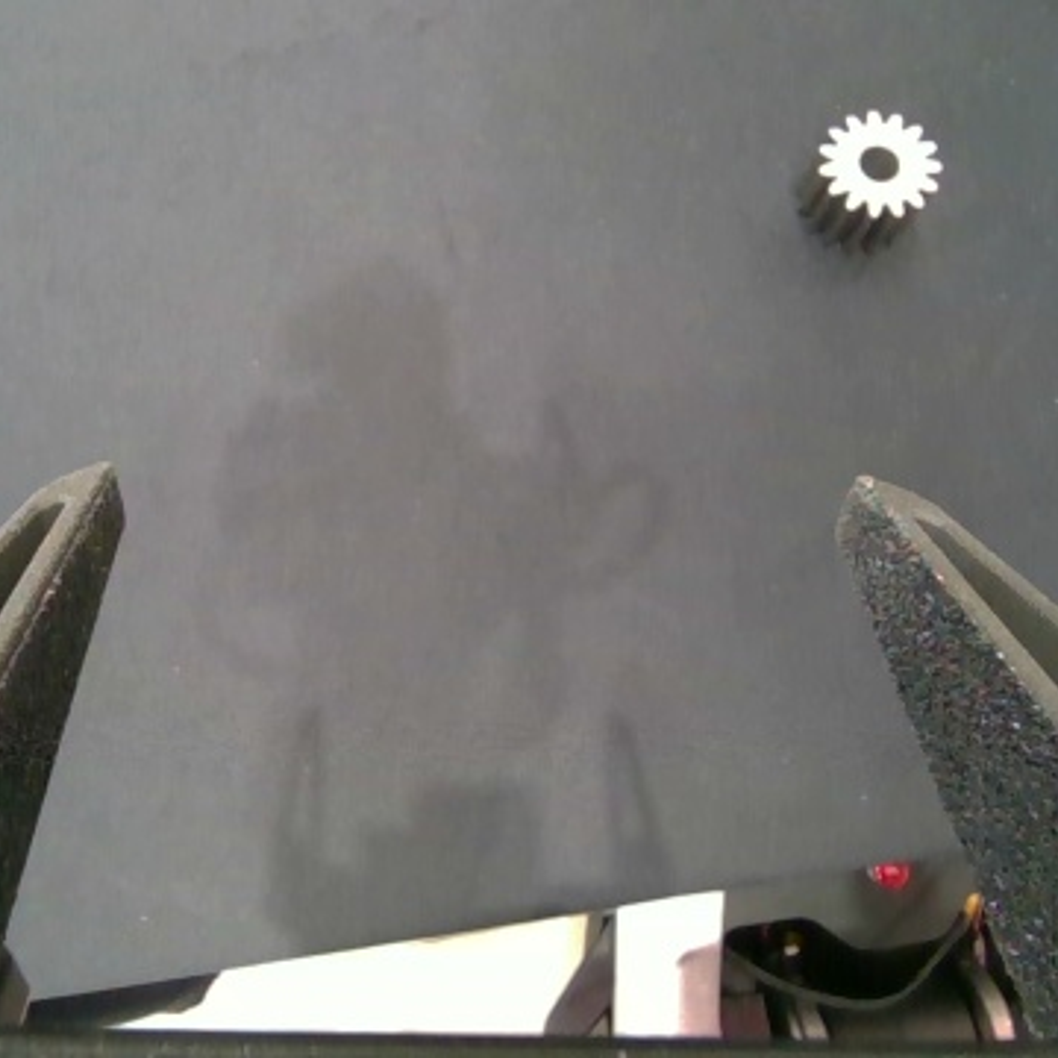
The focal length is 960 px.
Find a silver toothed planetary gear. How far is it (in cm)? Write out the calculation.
Location: (868, 180)
Edges: (820, 153), (919, 210)
Apparent size = √((919 - 820)² + (210 - 153)²) = 114 px
Real size ≈ 4.1 cm
Distance from the camera = focal length · real size / apparent size = 960 · 4.1 / 114 = 34.5 cm
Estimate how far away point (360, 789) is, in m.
0.33
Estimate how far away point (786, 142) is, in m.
0.37
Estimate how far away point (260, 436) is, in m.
0.36
